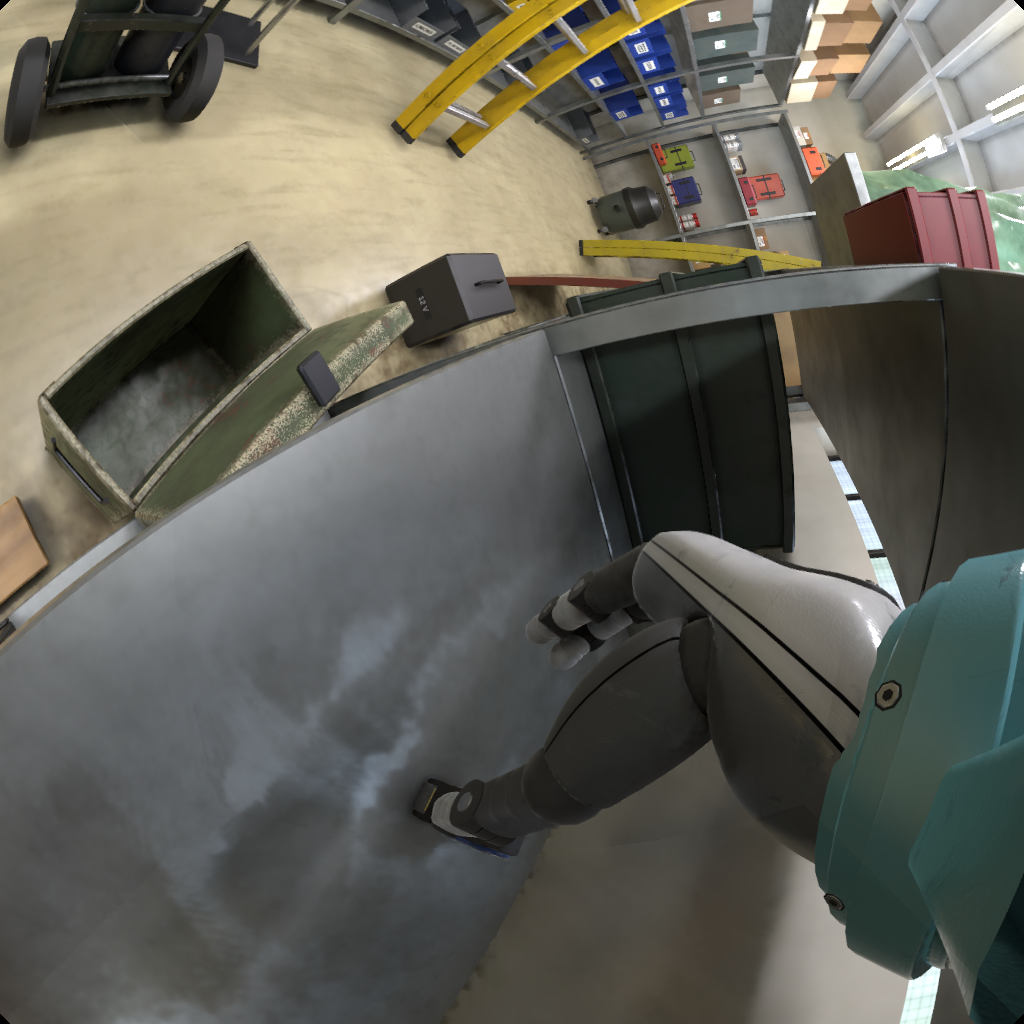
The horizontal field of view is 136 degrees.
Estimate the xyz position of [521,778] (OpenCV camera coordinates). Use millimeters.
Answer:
(2, 67, 94)

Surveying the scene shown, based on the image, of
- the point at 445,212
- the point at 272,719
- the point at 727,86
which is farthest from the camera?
the point at 727,86

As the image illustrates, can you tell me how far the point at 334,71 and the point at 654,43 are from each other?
2.16 meters

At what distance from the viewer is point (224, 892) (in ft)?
0.40

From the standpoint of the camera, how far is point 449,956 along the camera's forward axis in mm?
234

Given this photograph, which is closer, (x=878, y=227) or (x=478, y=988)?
(x=478, y=988)

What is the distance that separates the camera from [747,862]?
0.37m

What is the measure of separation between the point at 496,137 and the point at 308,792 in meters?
2.91

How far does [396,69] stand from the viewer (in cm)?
116.4

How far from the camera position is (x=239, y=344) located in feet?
2.28

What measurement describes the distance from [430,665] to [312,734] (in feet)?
0.32

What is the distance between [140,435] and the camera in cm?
60.1

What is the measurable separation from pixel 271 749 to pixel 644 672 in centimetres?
19.3

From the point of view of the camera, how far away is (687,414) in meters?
0.53

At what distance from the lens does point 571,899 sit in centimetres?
40.7

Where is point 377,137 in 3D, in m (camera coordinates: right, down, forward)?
(-0.499, -1.388, 1.121)

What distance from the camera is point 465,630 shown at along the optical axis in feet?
1.01

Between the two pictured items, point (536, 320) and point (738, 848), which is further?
point (536, 320)

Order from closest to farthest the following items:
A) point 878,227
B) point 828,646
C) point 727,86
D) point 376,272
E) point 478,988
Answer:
point 828,646 < point 478,988 < point 878,227 < point 376,272 < point 727,86

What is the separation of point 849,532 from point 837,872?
112.0cm

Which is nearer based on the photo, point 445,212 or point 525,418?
point 525,418

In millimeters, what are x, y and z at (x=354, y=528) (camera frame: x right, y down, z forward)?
(-89, 9, 232)

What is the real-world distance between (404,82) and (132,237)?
61.19 inches
